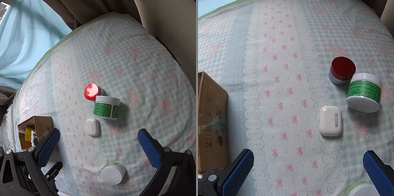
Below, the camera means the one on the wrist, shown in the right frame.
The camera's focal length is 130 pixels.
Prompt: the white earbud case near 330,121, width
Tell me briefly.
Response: For the white earbud case near 330,121, the width is 4.4cm.

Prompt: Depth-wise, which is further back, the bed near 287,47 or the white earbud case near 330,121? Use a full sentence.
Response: Looking at the bed near 287,47 and the white earbud case near 330,121, the one further back is the bed.

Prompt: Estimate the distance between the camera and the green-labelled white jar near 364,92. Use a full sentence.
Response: The camera is separated from the green-labelled white jar near 364,92 by 21.0cm.

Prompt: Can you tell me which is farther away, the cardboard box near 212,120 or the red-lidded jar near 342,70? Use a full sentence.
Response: Between the cardboard box near 212,120 and the red-lidded jar near 342,70, the one lying at greater depth is the red-lidded jar.

